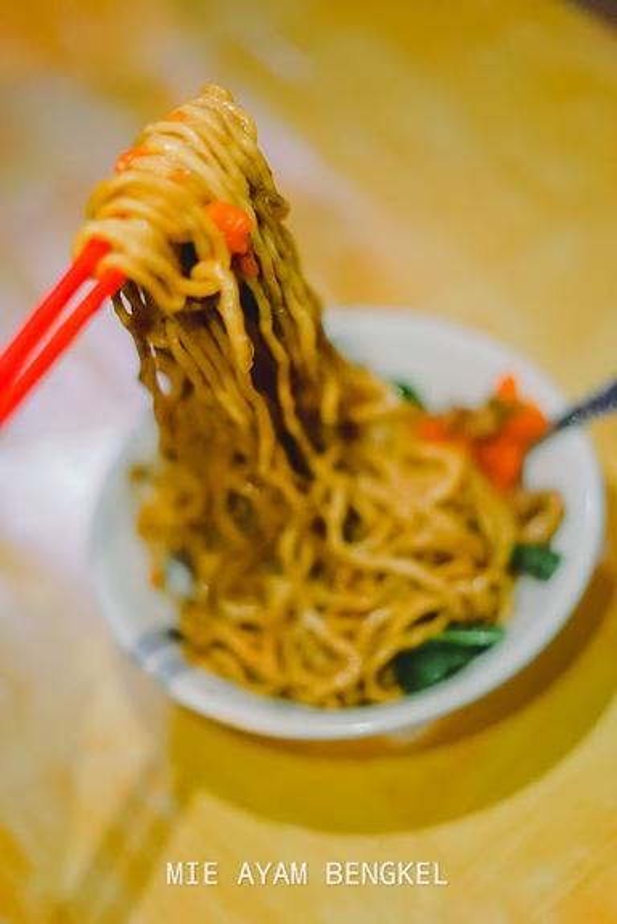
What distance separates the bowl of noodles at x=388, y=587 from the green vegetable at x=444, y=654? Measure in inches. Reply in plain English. Just about 1.3 inches.
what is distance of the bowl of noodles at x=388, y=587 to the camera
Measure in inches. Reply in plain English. It's about 22.3 inches away.
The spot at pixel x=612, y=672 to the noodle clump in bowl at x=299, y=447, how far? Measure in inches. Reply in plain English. 4.9 inches
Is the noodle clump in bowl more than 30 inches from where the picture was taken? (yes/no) No.
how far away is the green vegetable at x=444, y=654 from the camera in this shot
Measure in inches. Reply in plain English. 21.6 inches.
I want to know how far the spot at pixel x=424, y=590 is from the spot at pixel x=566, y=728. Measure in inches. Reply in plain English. About 2.5 inches, straight-line.
